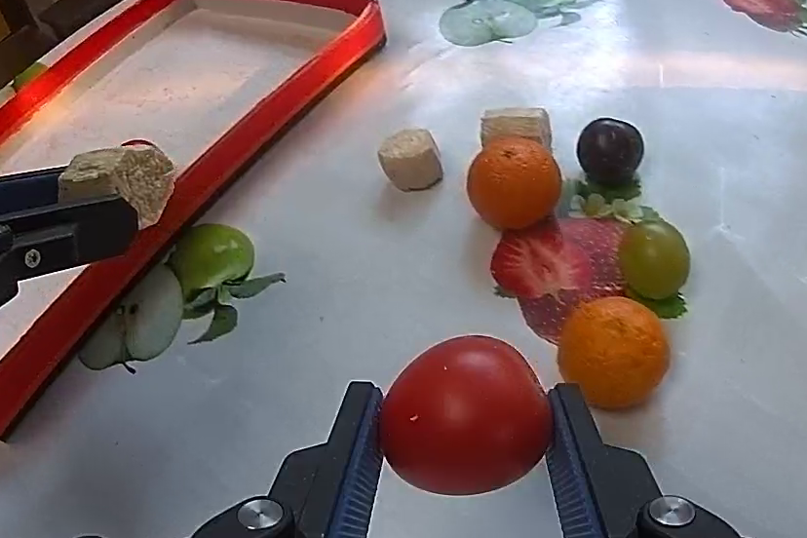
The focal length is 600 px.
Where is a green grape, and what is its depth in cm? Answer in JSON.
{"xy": [652, 259], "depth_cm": 19.9}
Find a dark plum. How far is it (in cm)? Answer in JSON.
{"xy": [608, 150], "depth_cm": 23.5}
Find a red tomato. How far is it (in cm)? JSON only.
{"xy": [465, 415], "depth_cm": 10.2}
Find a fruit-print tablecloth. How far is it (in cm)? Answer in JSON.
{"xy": [787, 199], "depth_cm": 23.2}
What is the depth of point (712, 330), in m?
0.20
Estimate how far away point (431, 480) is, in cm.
10.6
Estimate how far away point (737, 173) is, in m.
0.24
